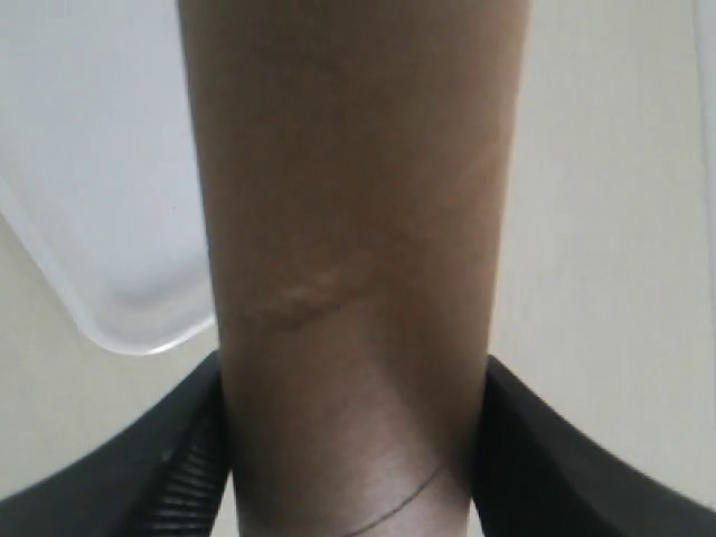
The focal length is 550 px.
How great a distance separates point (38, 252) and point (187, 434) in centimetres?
19.3

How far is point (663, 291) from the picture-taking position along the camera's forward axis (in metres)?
0.478

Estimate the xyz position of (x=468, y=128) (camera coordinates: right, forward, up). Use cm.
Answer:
(1.4, 7.0, 1.5)

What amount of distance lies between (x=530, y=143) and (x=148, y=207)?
0.250 m

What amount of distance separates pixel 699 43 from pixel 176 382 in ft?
1.524

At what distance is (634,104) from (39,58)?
1.293 feet

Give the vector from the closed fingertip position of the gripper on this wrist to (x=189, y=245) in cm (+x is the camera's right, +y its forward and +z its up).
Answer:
(-8.2, 15.3, 3.2)

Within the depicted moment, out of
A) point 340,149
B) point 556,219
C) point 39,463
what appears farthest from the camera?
point 556,219

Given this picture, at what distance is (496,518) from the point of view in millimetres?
97

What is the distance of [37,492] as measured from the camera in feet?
0.219

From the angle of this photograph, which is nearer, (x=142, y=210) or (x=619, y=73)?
(x=142, y=210)

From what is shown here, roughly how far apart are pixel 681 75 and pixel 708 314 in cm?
22.5

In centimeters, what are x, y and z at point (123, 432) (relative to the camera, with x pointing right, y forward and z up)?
(-3.5, 8.3, -2.8)

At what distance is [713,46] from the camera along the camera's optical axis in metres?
0.442

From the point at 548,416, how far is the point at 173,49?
9.26 inches

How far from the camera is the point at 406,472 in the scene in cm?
8.6

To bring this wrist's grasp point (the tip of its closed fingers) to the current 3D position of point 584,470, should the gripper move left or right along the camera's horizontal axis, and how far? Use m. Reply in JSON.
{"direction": "right", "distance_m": 0.031}

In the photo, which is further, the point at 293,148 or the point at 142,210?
the point at 142,210

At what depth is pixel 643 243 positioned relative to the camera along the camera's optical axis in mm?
455

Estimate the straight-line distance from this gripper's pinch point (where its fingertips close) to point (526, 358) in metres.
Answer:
0.316

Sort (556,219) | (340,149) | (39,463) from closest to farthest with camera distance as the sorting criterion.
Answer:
(340,149) < (39,463) < (556,219)

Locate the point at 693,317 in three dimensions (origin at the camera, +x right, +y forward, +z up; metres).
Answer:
(0.306, 0.507, -0.065)

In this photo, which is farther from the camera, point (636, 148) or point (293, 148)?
point (636, 148)

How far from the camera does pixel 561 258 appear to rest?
0.408 m

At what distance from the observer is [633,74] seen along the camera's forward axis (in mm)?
417

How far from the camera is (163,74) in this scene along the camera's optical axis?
0.257 m

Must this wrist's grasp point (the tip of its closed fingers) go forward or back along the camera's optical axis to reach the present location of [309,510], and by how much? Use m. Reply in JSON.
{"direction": "back", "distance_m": 0.032}
